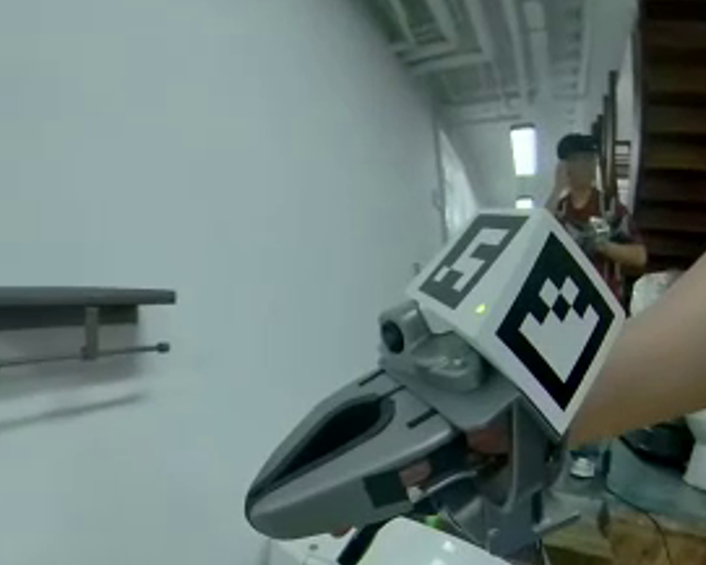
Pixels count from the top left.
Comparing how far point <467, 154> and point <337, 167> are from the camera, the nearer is point <337, 167>.
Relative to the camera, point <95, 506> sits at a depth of 445 millimeters.
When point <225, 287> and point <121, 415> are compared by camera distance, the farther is point <225, 287>.
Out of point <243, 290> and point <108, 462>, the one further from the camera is point <243, 290>.
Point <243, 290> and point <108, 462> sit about 480 millimeters from each other.
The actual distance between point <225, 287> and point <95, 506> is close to 508 millimeters.
